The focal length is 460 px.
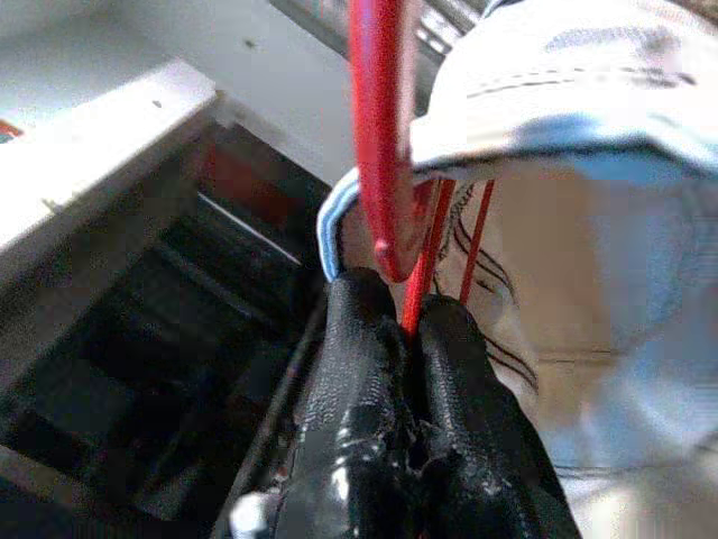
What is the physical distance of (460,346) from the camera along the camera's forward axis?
0.239ft

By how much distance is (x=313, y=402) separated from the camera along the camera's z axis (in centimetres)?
6.4

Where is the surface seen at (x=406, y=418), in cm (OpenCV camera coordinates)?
(0.7, 2.1, 6.1)

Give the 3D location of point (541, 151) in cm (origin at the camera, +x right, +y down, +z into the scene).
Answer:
(2.7, -1.6, 6.5)

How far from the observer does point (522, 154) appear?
65 millimetres

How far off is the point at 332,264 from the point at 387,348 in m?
0.03

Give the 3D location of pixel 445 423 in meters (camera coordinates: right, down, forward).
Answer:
(0.012, 0.021, 0.061)

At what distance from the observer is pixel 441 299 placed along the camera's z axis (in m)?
0.09

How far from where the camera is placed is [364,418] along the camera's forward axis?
2.26 inches

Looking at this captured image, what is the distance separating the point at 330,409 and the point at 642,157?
0.06m

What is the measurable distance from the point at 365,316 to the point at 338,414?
0.063ft

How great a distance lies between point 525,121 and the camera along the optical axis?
0.07 m

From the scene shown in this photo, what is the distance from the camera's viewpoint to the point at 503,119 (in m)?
0.07

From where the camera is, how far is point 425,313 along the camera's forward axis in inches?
3.22

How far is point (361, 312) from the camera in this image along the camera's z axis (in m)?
0.07

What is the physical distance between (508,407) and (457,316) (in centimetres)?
2.0
